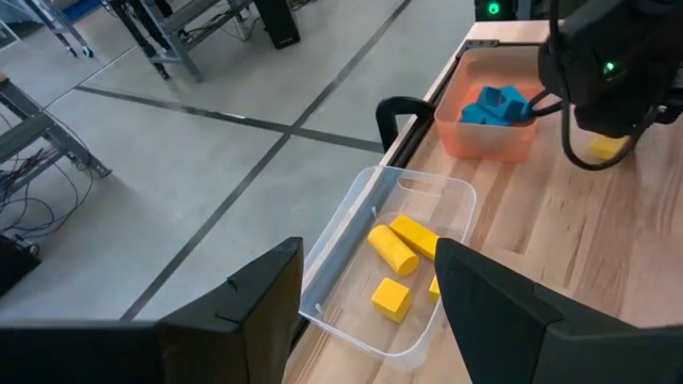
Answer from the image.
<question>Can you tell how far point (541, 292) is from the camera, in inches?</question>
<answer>2.8</answer>
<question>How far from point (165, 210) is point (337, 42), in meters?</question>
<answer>1.950</answer>
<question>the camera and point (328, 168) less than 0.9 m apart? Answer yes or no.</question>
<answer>No</answer>
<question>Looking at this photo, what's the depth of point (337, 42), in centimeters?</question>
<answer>296.8</answer>
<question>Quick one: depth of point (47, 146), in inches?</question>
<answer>102.0</answer>
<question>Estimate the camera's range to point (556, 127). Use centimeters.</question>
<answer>47.8</answer>
